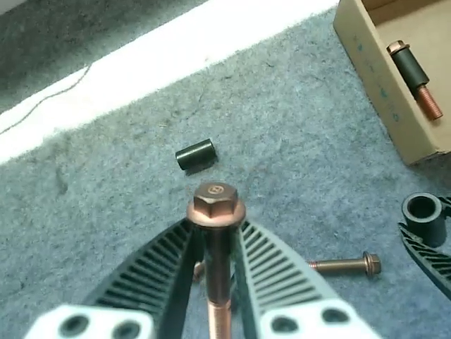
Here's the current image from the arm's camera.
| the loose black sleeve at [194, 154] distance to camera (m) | 0.28 |
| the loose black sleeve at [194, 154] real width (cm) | 2 |
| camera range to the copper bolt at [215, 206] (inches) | 4 |
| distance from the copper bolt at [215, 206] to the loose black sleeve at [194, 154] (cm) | 18 |
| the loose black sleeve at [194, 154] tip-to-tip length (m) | 0.03 |
